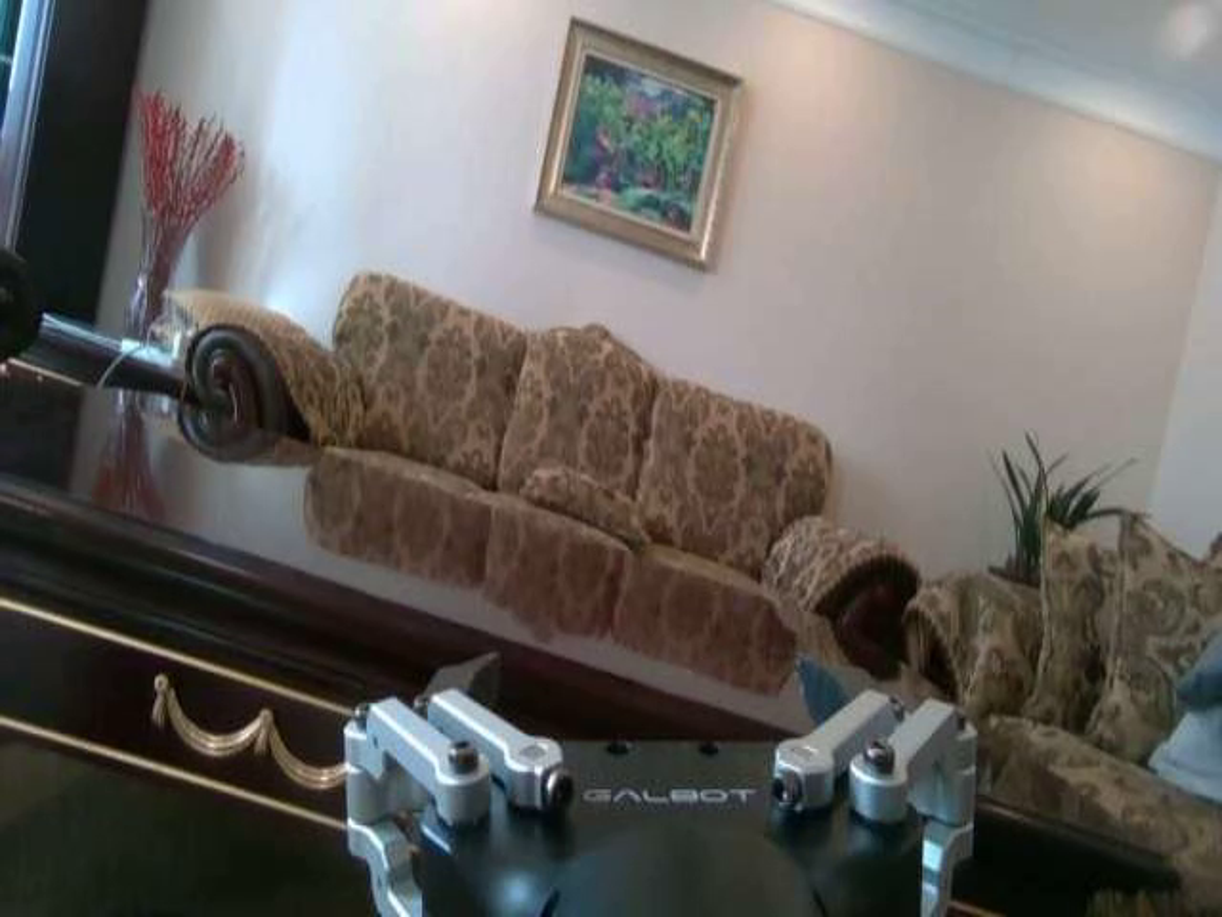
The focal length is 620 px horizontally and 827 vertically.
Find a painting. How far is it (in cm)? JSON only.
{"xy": [642, 123], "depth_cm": 277.8}
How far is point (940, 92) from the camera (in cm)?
282.9
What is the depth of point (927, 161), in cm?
283.2
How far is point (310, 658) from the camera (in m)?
0.667
